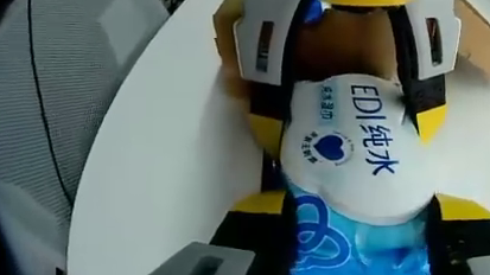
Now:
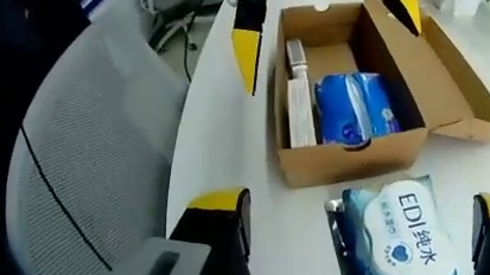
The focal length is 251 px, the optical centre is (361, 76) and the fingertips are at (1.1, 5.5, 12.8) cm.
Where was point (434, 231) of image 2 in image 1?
[398, 130]
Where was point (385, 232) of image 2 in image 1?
[314, 116]
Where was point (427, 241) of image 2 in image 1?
[384, 140]
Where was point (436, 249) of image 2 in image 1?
[397, 155]
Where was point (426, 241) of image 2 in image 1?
[382, 140]
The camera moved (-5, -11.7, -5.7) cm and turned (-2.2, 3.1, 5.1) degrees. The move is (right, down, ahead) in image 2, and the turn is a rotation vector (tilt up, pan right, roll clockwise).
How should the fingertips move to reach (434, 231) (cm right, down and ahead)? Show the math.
Match in image 1: (398, 130)
Lens distortion: too large to triangulate
Estimated depth ≈ 18.9 cm
Right of the camera ≈ 6.6 cm
Down from the camera ≈ 14.1 cm
From the fingertips = (right, down, depth) - fingertips = (6.6, 14.1, 18.9) - (1.1, 5.5, 12.8) = (5.5, 8.6, 6.1) cm
Would the fingertips close on that exact spot? no
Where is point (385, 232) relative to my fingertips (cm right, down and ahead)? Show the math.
Match in image 1: (314, 116)
Lens distortion: too large to triangulate
Estimated depth ≈ 18.7 cm
Right of the camera ≈ 2.0 cm
Down from the camera ≈ 13.6 cm
From the fingertips = (right, down, depth) - fingertips = (2.0, 13.6, 18.7) - (1.1, 5.5, 12.8) = (0.9, 8.1, 5.9) cm
Would the fingertips close on that exact spot? no
